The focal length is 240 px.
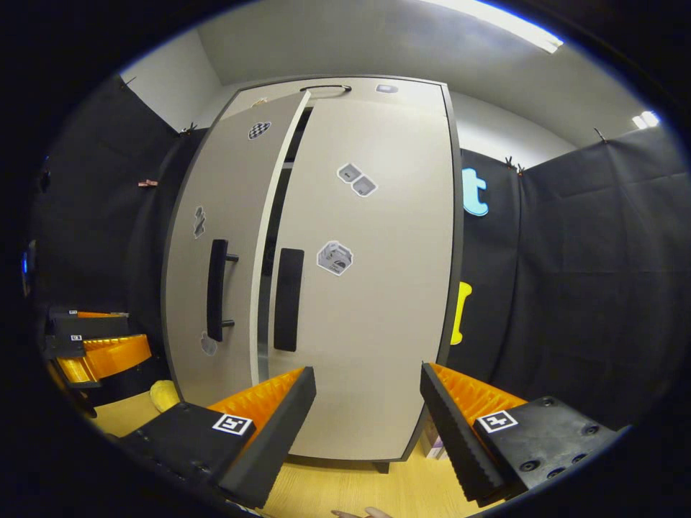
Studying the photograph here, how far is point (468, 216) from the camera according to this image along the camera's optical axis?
3.000ft

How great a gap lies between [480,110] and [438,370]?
1.821 m

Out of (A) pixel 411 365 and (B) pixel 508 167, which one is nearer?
(A) pixel 411 365

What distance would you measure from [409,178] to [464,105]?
1.481 metres

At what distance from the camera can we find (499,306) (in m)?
0.864

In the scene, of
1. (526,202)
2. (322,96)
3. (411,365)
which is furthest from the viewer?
(526,202)

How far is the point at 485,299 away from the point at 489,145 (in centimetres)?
100.7

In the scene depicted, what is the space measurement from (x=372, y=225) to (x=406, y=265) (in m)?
0.074

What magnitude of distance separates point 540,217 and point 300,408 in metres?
1.194

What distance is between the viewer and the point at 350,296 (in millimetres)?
288

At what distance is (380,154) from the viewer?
0.312m

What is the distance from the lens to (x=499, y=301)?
867 millimetres

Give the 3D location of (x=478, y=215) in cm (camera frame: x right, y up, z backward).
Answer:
(60.0, 23.1, -90.8)

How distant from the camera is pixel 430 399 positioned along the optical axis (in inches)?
4.08

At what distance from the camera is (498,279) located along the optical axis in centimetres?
87.7

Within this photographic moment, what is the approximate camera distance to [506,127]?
41.71 inches

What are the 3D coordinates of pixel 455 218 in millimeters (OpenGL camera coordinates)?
(149, 64, -284)

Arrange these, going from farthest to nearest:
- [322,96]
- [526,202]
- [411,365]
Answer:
[526,202], [322,96], [411,365]

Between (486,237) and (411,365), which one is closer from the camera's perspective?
(411,365)

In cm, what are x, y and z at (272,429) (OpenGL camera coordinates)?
(-3.2, -7.9, -6.6)

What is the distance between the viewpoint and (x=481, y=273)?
2.908ft

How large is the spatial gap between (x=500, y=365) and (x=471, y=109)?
1.773 metres

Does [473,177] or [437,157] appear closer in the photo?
[437,157]
